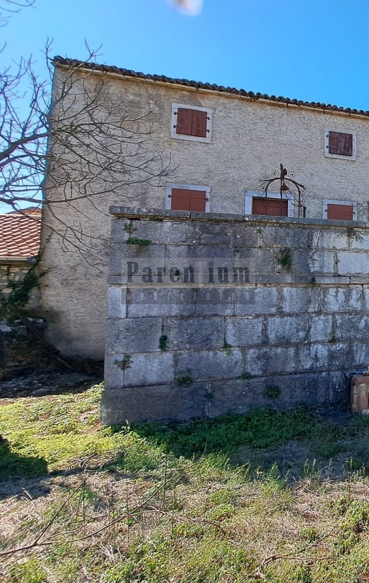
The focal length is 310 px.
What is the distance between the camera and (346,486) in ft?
7.70

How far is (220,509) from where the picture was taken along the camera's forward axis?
6.77 feet

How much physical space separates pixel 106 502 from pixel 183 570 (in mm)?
718

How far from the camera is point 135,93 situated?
7.26m

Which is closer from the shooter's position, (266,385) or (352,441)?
(352,441)

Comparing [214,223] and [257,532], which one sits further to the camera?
[214,223]

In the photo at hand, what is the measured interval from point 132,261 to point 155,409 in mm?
1593

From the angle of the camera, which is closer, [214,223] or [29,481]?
[29,481]

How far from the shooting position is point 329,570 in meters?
1.67

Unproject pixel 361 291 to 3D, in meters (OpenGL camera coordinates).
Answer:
(2.25, 0.01, -3.89)

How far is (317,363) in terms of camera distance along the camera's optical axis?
147 inches

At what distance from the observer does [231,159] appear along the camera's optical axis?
25.5ft

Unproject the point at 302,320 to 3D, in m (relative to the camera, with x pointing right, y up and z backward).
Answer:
(1.41, -0.34, -3.69)

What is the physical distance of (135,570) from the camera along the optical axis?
163 centimetres

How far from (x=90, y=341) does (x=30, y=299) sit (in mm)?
1569

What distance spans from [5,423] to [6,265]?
13.5 feet

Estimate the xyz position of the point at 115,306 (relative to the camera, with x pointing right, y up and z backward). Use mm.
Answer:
(-718, -150, -3249)

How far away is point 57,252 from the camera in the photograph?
22.4 feet

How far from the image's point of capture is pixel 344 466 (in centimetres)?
259

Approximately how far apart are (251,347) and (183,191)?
5074mm

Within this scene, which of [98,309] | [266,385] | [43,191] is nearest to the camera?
[266,385]

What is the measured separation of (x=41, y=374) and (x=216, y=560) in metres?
5.11

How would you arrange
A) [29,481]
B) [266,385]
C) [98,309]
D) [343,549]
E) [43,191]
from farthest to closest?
[98,309], [43,191], [266,385], [29,481], [343,549]
